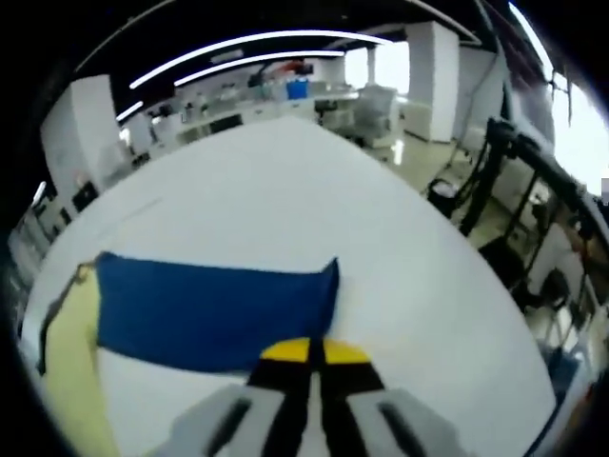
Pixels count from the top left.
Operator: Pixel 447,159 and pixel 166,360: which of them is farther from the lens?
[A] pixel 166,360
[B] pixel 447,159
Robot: B
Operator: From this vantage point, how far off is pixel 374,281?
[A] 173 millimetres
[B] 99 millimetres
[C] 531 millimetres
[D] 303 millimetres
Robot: A
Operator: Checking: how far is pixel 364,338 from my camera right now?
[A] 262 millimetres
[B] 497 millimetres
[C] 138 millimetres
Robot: C
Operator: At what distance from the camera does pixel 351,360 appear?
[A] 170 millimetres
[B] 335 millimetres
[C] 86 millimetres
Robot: C
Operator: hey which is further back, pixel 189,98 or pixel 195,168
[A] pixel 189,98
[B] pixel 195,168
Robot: A
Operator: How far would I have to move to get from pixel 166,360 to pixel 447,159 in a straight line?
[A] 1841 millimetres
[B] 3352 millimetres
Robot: B
